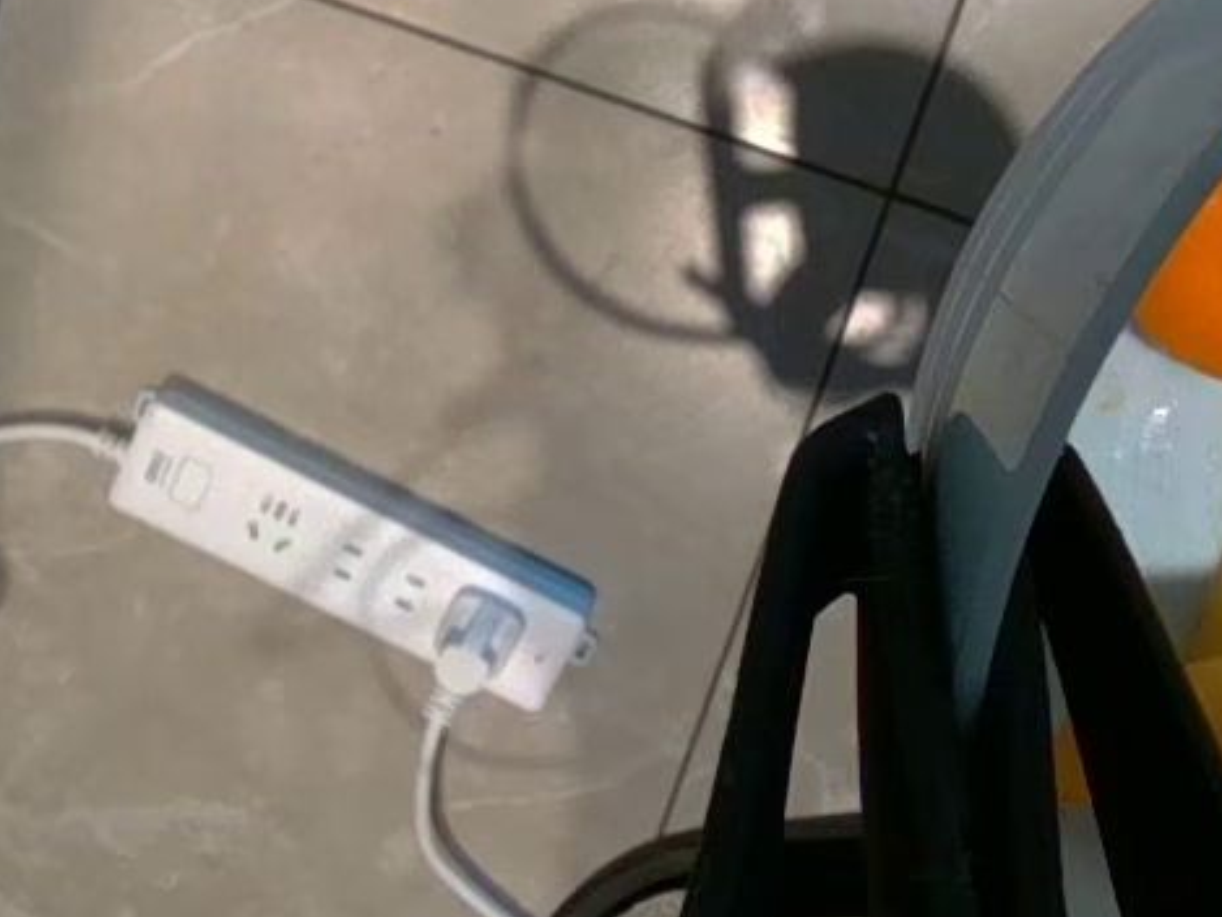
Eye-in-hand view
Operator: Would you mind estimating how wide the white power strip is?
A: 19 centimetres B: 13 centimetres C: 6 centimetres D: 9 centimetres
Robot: C
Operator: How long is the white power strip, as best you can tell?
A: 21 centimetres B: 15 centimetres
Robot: A
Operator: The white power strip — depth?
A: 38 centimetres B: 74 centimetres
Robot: B
